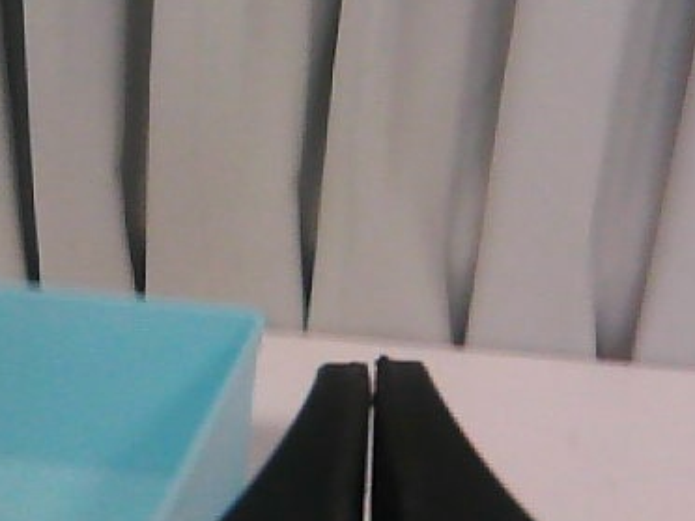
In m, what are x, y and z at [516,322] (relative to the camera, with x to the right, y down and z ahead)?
(0.126, 0.046, 0.685)

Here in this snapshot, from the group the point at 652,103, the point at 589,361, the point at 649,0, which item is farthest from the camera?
the point at 589,361

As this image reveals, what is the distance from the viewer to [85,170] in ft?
2.155

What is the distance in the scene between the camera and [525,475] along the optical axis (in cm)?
55.4

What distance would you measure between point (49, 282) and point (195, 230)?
0.126 metres

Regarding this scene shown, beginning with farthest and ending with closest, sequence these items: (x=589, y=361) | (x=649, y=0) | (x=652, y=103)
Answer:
(x=589, y=361), (x=652, y=103), (x=649, y=0)

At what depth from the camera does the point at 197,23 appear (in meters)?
0.598

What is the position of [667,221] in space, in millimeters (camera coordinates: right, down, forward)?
(225, -28, 643)

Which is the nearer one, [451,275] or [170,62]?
[170,62]

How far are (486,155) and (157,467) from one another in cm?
31.4

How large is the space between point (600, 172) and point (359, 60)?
18.0 cm

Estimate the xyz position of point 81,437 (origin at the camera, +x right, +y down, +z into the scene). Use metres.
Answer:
(-0.147, 0.098, 0.522)

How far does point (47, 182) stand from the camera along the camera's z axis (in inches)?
26.14

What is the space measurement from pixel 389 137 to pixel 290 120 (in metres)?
0.070

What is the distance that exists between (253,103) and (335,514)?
55.8cm

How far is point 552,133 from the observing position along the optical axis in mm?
611

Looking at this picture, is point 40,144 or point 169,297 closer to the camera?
point 40,144

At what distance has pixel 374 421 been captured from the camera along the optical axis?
0.322 ft

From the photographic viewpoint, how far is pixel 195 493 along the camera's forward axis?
37.7cm

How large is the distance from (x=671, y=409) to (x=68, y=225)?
44.6cm

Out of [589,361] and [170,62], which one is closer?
[170,62]

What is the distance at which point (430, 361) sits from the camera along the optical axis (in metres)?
0.676

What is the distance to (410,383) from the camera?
0.353 feet
